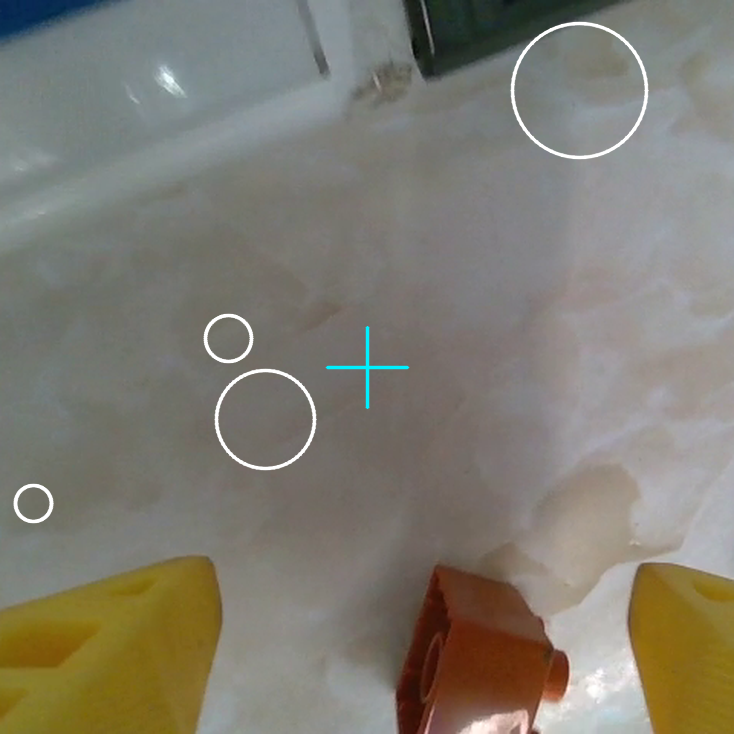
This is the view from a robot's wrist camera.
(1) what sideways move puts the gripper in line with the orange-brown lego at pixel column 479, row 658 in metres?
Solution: My estimate is 0.010 m right.
